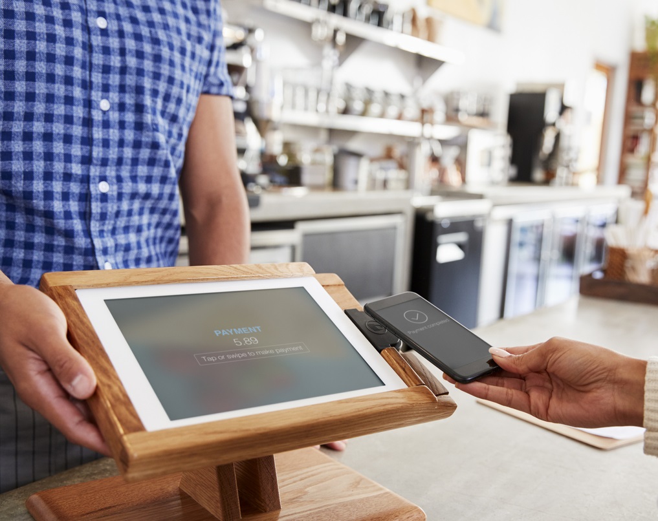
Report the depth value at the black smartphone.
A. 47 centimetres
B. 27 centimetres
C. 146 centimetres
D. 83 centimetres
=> D.
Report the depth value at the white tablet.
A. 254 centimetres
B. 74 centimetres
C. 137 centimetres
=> B.
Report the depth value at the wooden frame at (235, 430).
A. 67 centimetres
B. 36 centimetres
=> A.
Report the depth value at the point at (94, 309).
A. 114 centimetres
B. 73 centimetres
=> B.
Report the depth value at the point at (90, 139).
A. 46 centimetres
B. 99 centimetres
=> B.
